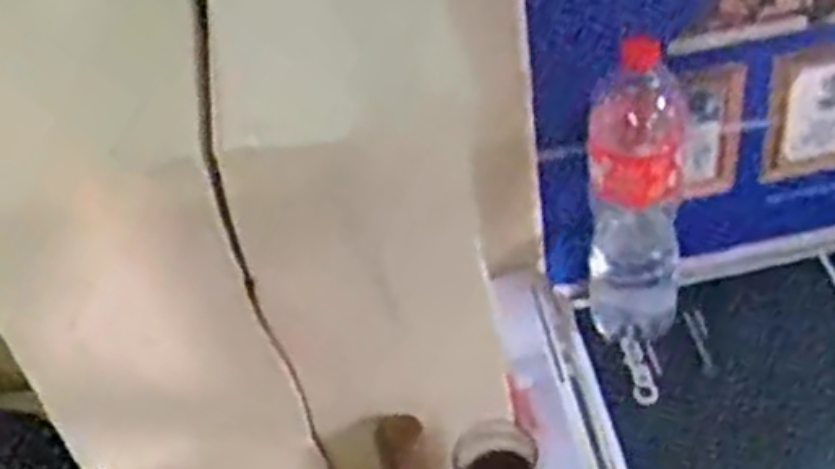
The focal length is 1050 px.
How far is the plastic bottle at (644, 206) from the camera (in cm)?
98.4
